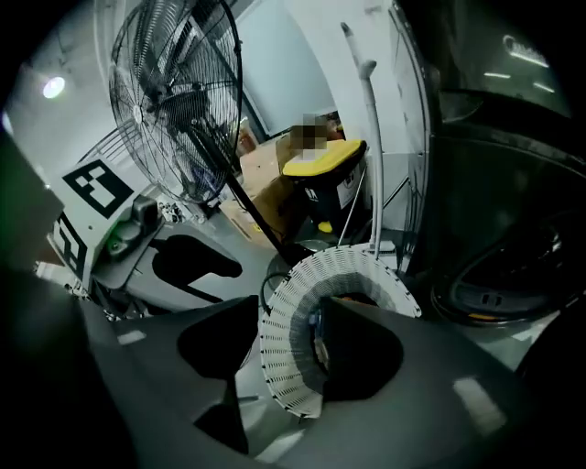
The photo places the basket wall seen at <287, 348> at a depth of 0.359 meters.
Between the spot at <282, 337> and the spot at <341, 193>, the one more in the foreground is the spot at <282, 337>.
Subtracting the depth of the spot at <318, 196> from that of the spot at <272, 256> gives 0.320 meters.
